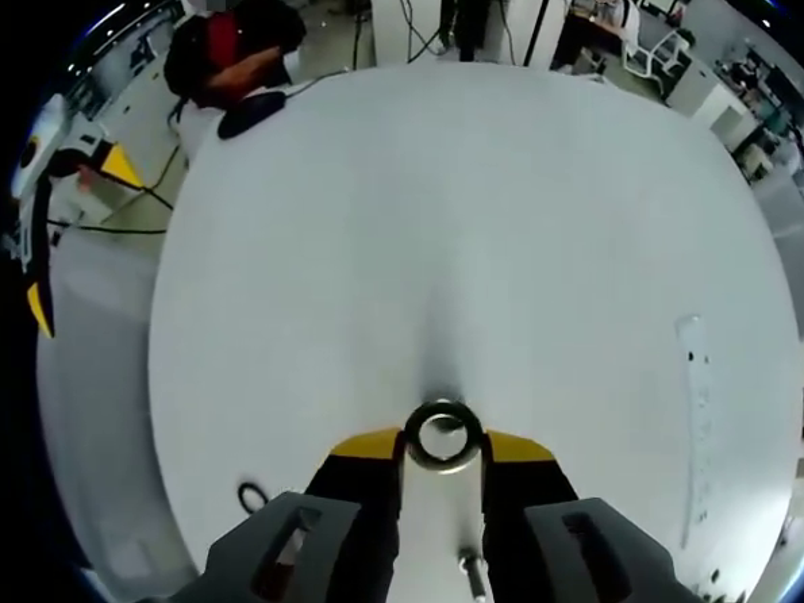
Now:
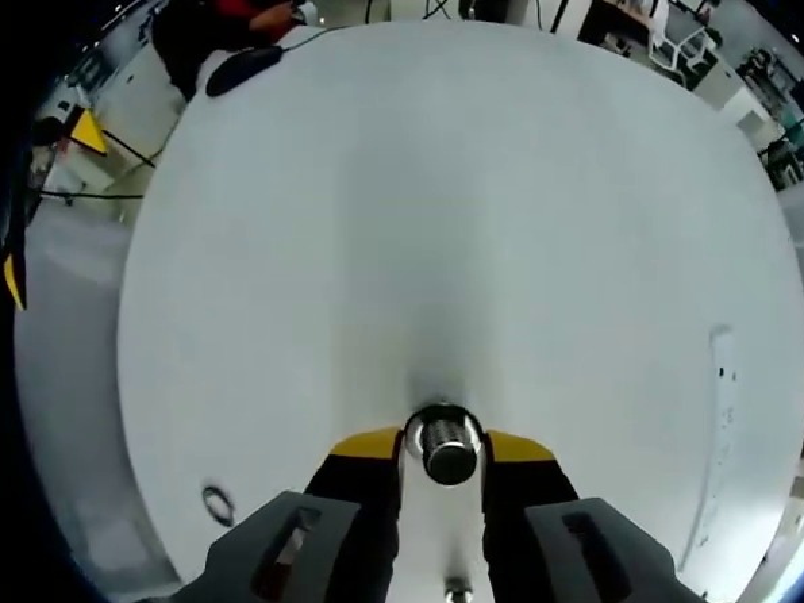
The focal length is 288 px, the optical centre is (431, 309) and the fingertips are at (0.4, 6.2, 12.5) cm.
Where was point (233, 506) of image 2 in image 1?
[267, 500]
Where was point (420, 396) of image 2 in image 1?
[421, 399]
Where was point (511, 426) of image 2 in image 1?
[508, 426]
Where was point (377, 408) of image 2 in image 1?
[383, 410]
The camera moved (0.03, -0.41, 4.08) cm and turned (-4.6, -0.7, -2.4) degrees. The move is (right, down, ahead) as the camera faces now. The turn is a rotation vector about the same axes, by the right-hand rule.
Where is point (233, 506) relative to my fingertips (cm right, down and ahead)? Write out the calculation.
Match in image 1: (267, 500)
Lens distortion: too large to triangulate
Estimated depth ≈ 13.1 cm
Right of the camera ≈ -14.2 cm
Down from the camera ≈ 14.1 cm
From the fingertips = (right, down, depth) − fingertips = (-14.2, 14.1, 13.1) − (0.4, 6.2, 12.5) = (-14.6, 7.9, 0.6) cm
Is that point where the fingertips would close? no
